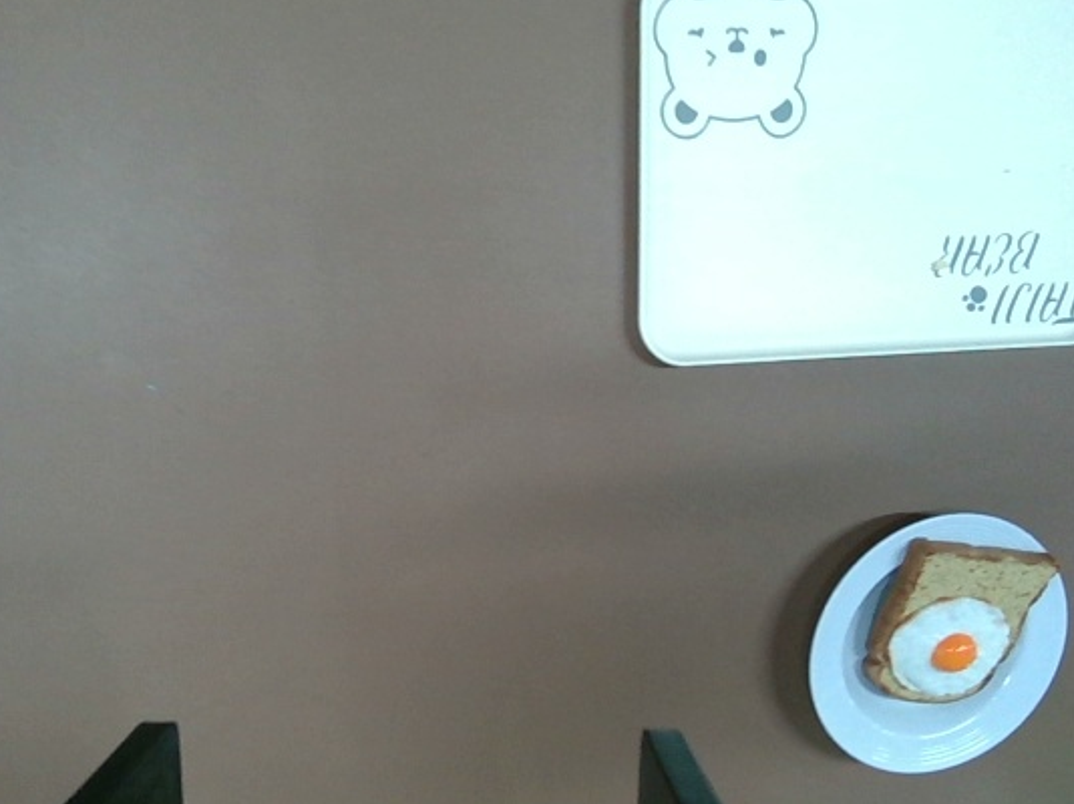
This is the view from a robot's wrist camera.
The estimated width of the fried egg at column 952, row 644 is 88 millimeters.
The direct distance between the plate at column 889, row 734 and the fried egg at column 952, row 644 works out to 93 millimeters.
